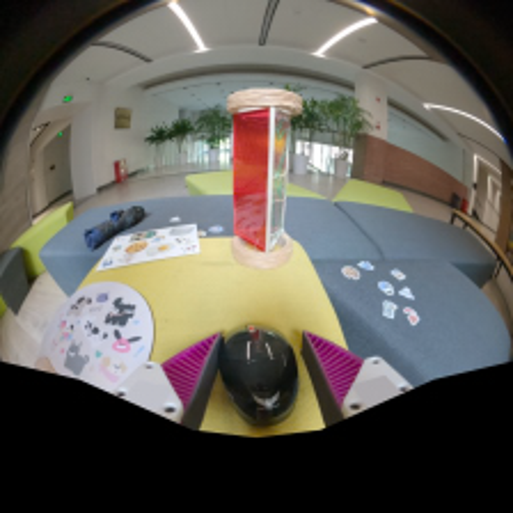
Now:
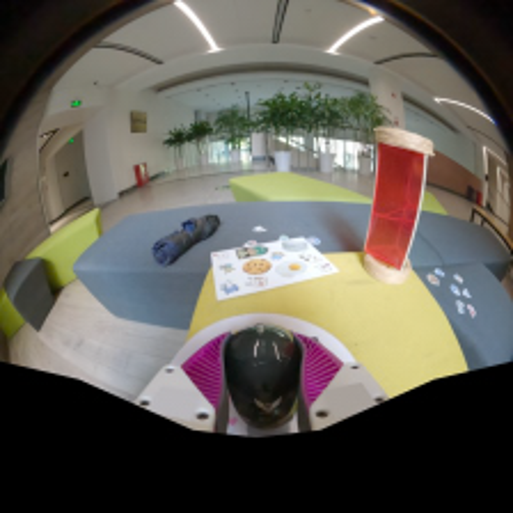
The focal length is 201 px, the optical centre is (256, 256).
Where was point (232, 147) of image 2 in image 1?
[211, 147]
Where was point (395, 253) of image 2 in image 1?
[257, 232]
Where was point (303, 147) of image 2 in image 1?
hidden
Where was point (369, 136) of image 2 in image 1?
[347, 139]
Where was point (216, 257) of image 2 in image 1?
[117, 240]
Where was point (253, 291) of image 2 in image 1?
[119, 266]
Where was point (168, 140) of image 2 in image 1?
[149, 138]
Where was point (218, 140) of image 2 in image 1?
[199, 140]
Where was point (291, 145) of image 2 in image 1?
hidden
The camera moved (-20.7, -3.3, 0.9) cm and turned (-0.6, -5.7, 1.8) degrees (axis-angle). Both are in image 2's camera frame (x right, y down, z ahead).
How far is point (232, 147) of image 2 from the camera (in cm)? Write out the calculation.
In image 1: (211, 147)
Lens distortion: too large to triangulate
Depth ~ 532.1 cm
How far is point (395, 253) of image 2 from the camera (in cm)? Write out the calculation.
In image 1: (257, 232)
Lens distortion: too large to triangulate
Depth ~ 28.0 cm
